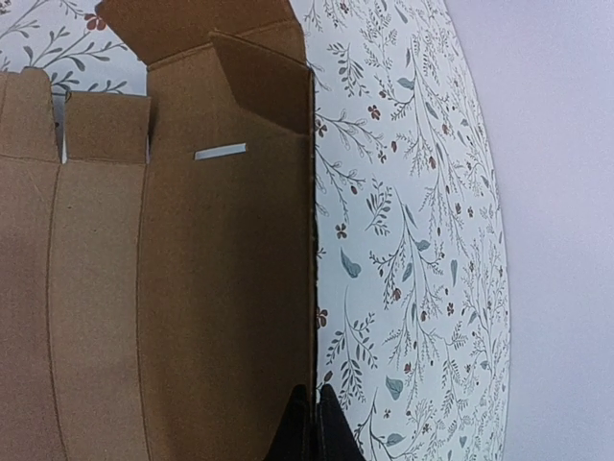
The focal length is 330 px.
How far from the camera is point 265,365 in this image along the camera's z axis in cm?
12.7

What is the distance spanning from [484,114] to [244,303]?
21.85 inches

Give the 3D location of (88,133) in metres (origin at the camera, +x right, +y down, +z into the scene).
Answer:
(-0.109, -0.047, 0.133)

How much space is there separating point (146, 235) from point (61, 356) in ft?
0.256

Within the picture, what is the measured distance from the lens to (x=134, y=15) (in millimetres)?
127

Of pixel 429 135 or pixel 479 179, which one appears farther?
pixel 479 179

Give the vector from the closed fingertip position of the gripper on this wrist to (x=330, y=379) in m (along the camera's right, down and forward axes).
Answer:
(0.016, 0.063, 0.139)

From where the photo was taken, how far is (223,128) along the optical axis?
14.5cm

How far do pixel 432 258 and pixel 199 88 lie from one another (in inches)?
11.16

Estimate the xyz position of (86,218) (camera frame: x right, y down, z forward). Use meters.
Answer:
(-0.111, -0.005, 0.138)

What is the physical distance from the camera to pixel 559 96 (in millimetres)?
391

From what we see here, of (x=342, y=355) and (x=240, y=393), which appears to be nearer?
(x=240, y=393)

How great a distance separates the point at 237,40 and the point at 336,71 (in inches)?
6.58

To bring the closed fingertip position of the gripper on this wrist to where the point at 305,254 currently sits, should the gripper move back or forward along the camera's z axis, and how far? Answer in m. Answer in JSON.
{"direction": "forward", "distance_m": 0.033}

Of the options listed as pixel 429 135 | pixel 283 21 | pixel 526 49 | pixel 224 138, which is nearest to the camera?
pixel 283 21

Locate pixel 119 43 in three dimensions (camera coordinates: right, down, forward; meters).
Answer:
(-0.118, -0.115, 0.158)

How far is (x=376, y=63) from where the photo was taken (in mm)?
317

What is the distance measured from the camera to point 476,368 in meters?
0.393

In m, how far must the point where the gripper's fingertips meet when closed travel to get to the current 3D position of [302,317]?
0.035

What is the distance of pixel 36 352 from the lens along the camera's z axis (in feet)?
0.373

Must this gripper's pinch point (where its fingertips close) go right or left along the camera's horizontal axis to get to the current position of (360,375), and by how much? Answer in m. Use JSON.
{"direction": "right", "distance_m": 0.042}

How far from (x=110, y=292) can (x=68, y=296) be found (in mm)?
23

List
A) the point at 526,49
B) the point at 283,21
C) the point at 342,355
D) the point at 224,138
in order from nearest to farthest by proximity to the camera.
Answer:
the point at 283,21
the point at 224,138
the point at 342,355
the point at 526,49

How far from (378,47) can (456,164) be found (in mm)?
183

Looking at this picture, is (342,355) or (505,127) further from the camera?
(505,127)

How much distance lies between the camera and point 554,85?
39.5cm

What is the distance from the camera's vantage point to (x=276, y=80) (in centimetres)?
12.8
